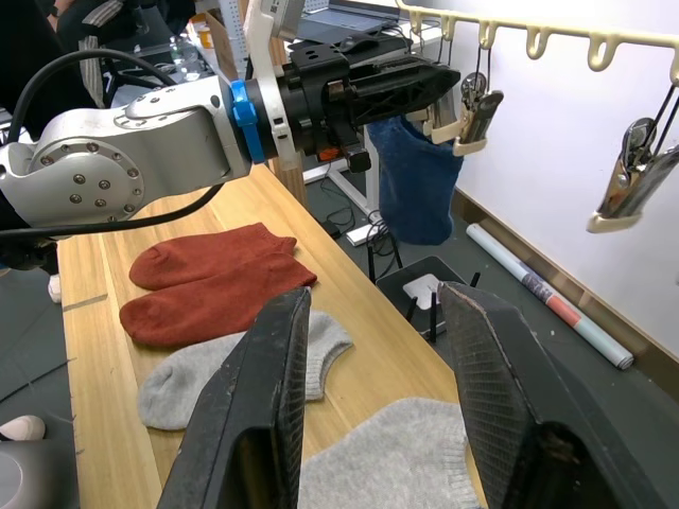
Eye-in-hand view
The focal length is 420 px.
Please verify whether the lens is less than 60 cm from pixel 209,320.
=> Yes.
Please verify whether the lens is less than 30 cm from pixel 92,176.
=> Yes.
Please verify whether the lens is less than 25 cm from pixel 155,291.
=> No.
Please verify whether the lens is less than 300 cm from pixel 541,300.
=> Yes.
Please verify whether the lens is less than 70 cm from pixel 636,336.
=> No.
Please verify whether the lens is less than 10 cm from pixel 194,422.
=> Yes.
